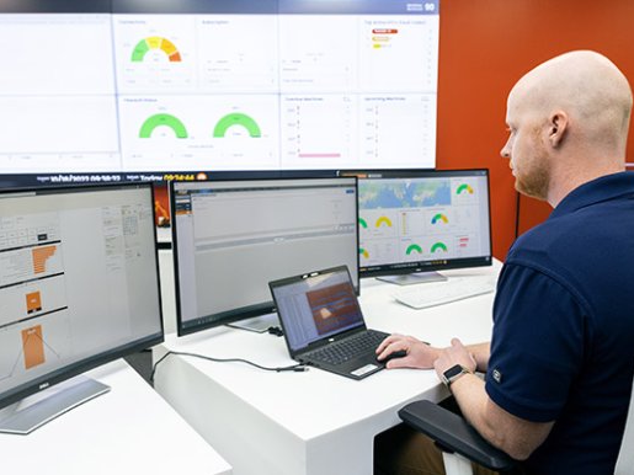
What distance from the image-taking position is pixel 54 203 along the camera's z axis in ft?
3.48

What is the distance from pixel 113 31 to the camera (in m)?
3.41

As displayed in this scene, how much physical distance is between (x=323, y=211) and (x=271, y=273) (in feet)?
0.81

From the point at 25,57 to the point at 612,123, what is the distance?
3450 mm

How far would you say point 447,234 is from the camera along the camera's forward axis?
203 cm

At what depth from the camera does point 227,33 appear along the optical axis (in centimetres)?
347

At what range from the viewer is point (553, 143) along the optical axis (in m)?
1.11

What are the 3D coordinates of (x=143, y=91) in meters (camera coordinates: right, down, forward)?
(-1.12, -0.94, 3.50)

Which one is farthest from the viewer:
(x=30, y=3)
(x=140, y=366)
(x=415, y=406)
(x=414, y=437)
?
(x=30, y=3)

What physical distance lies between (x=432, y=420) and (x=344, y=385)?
0.20 m

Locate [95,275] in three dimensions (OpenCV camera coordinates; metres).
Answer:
(-0.47, 0.08, 1.15)

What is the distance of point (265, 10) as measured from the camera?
3.46 m

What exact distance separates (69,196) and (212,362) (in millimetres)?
489

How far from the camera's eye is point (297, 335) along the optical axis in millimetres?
1303

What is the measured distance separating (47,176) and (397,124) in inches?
91.5

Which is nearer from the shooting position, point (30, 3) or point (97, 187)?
point (97, 187)

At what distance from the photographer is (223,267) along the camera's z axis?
1447 millimetres

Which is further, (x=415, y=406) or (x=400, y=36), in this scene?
(x=400, y=36)

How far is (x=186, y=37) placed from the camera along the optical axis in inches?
136

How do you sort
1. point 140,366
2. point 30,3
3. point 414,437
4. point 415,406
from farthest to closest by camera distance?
point 30,3 → point 140,366 → point 414,437 → point 415,406

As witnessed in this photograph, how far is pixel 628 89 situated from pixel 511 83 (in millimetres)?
2952

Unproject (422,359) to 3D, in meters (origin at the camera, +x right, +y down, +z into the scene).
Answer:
(0.24, 0.28, 1.25)

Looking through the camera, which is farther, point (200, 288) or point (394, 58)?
point (394, 58)
